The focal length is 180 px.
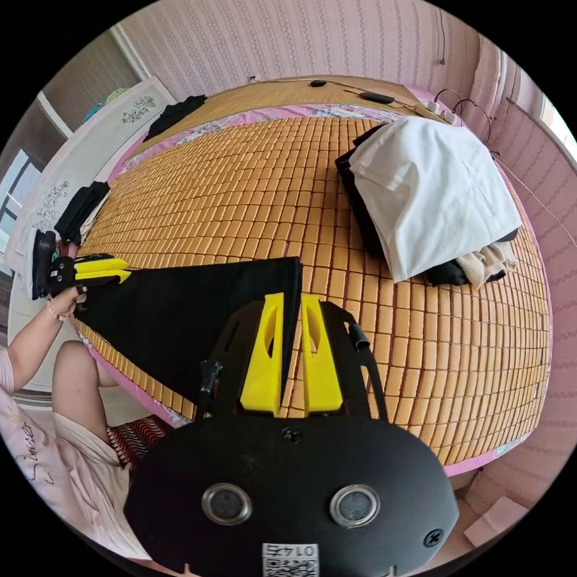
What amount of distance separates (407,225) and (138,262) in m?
0.512

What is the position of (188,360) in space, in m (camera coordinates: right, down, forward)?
(-0.153, 0.108, 0.235)

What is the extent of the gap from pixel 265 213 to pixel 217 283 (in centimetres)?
14.5

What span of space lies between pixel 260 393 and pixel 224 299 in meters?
0.214

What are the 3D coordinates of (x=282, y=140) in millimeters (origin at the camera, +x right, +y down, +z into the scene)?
(-18, -381, 375)

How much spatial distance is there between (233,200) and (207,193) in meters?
0.092

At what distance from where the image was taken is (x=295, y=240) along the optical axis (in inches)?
10.53

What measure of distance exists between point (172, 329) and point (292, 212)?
279mm

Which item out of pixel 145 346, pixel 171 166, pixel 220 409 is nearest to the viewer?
pixel 220 409

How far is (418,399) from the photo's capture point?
0.165 meters

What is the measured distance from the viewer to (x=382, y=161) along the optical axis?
0.177 m

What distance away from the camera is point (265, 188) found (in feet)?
1.059

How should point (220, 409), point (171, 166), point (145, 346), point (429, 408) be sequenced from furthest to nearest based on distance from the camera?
point (171, 166) > point (145, 346) > point (429, 408) > point (220, 409)

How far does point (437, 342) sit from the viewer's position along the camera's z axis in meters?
0.183

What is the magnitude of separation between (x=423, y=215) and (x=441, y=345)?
0.550 ft

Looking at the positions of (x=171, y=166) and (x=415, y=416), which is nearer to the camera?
(x=415, y=416)

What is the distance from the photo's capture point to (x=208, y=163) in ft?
1.331

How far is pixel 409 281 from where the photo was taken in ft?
0.702

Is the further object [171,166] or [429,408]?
[171,166]

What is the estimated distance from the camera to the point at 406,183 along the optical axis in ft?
0.496

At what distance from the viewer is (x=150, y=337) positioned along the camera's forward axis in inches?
10.20

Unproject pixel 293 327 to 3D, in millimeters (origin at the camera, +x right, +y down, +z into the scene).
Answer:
(6, 49, 226)
